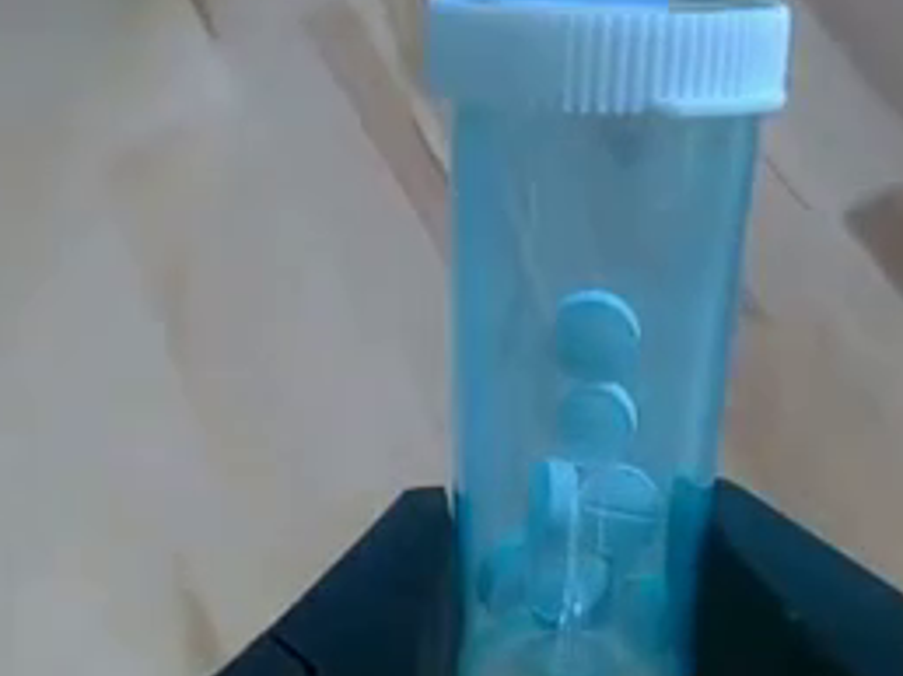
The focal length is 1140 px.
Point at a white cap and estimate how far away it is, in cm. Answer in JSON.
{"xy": [558, 50], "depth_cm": 8.1}
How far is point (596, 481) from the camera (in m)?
0.09
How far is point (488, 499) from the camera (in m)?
0.10
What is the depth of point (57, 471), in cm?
28.7
